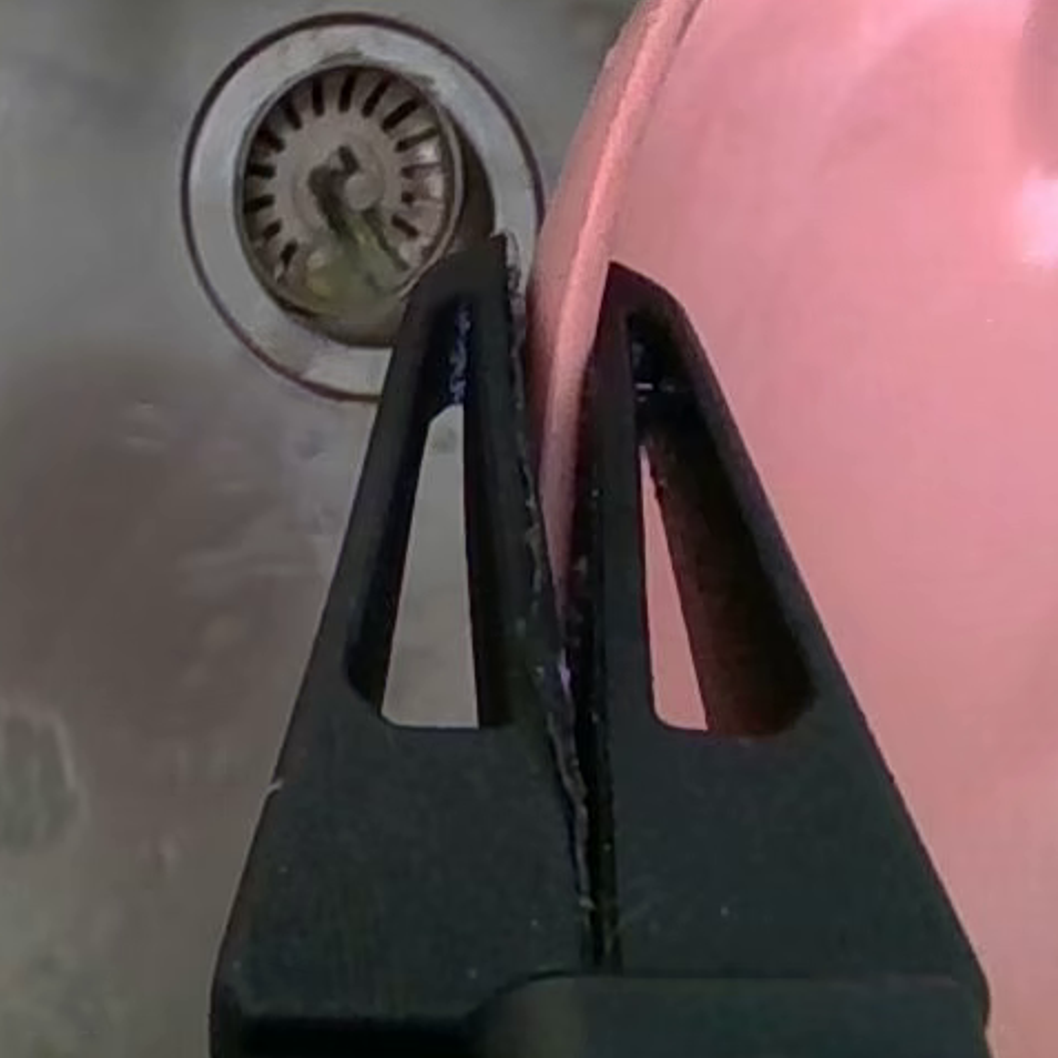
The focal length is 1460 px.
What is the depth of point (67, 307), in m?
0.371
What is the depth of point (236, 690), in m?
0.385
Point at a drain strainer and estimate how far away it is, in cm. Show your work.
Location: (358, 158)
Opposite edges: (218, 307), (473, 74)
Span in the image = √((473 − 218)² + (307 − 74)²) = 345 px
Actual span ≈ 10.1 cm
Distance from the camera = focal length × actual span / span in the image = 1460 × 10.1 / 345 = 42.7 cm
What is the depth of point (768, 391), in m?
0.181
